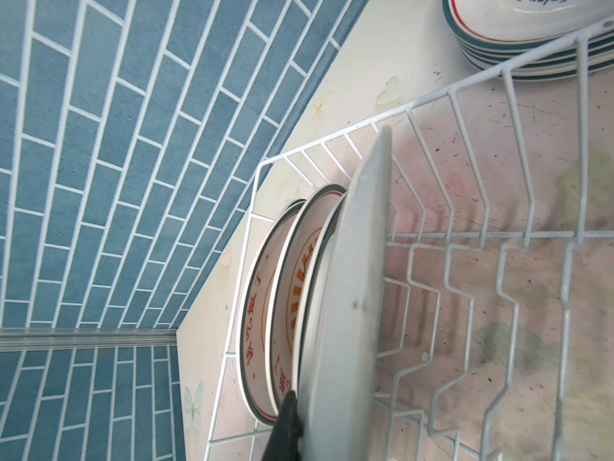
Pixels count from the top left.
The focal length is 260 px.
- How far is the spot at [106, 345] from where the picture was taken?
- Depth: 63.1 centimeters.
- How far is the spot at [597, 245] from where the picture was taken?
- Depth: 17.0 centimeters.
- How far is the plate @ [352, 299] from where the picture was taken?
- Depth: 6.3 centimeters.
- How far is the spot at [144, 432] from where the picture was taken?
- Depth: 55.2 centimeters.
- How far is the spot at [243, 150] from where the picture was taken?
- Depth: 50.7 centimeters.
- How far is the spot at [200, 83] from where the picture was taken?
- Depth: 41.7 centimeters.
